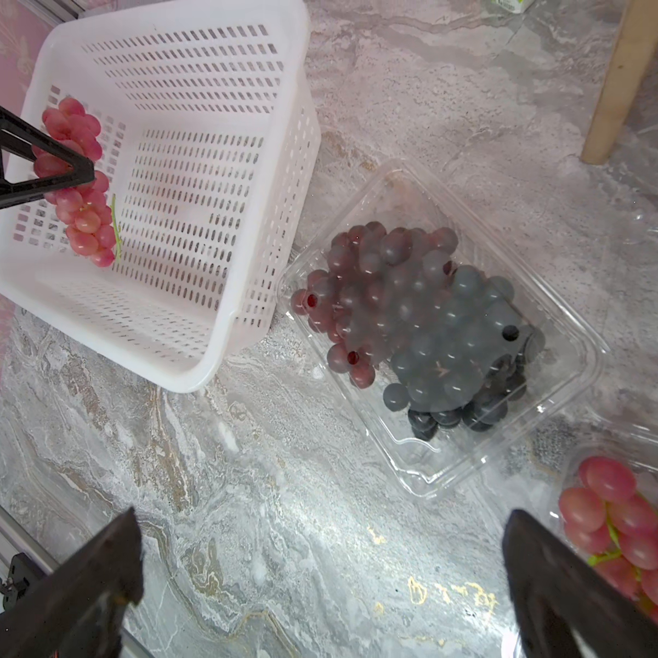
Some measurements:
the lidded container located at <432, 473> sideways correction (m) = right 0.084
the lidded container located at <432, 473> offset from fingertips along pointing direction (m) = 0.135
